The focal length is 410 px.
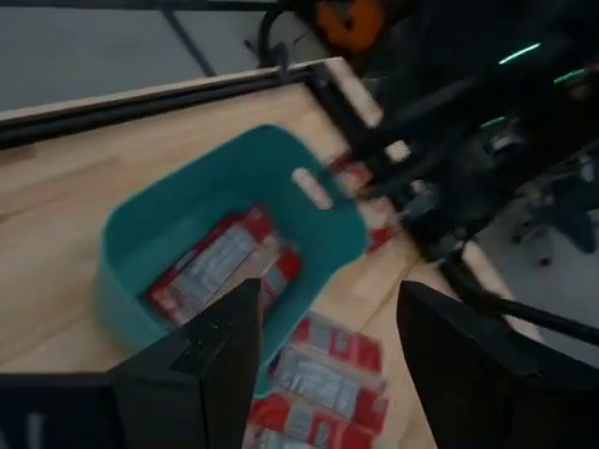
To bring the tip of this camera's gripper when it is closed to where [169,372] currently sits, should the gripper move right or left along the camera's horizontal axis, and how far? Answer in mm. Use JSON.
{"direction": "left", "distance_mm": 29}

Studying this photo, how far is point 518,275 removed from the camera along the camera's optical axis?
3.091m

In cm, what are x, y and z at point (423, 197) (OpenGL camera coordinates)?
(23.5, 5.1, -76.6)

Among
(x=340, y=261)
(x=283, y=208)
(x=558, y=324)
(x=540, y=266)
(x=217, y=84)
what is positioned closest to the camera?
(x=340, y=261)

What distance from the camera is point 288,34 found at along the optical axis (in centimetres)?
258.2

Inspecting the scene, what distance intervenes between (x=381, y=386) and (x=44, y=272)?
0.383 metres

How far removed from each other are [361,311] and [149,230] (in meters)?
0.318

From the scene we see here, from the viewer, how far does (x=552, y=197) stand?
335.4 cm

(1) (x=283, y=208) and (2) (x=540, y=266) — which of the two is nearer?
(1) (x=283, y=208)

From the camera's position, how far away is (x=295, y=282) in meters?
0.474

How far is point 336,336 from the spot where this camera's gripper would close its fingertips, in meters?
0.393

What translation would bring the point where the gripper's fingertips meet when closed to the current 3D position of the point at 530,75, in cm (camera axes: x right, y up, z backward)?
(15.2, 12.4, -17.2)

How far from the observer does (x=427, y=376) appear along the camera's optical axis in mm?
86

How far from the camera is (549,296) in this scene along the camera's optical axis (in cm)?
325.6

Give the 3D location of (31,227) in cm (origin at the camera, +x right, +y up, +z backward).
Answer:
(-24.5, -0.3, -36.5)

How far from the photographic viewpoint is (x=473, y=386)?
6.9 centimetres

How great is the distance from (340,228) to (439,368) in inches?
15.36

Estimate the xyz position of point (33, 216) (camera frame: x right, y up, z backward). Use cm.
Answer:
(-24.7, 0.8, -37.0)

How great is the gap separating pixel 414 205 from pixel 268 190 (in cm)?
34.8

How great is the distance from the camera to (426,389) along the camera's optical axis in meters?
0.087

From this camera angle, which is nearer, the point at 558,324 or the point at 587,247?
the point at 558,324

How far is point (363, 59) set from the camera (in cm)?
268.1

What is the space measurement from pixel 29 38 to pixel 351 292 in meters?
1.541

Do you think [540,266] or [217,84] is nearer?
[217,84]

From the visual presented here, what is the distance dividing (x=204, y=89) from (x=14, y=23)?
4.359ft

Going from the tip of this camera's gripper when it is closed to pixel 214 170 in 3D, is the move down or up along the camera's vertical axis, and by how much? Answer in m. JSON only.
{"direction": "up", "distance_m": 0.079}

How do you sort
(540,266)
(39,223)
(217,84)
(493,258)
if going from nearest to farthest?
(39,223) → (217,84) → (493,258) → (540,266)
